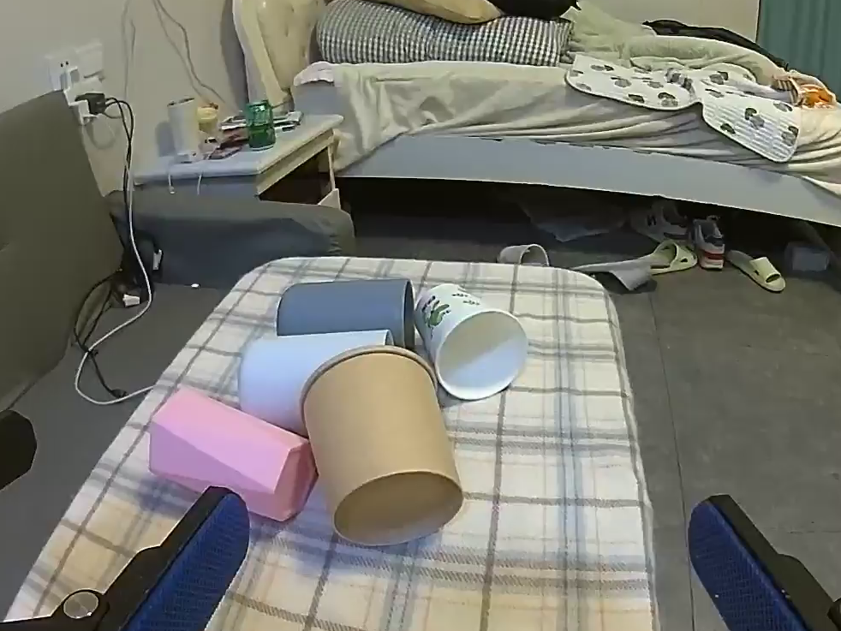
Q: teleop here, will the brown paper cup seen at 374,421 fit between the pads at 17 centimeters open? Answer yes or no.
A: Yes.
Q: The brown paper cup seen at 374,421 is how far from the white paper cup seen at 479,348? Answer in centimeters. Number only.
A: 12.9
Q: Determine the length of the brown paper cup seen at 374,421. Answer in centimeters. Number only.
A: 11.3
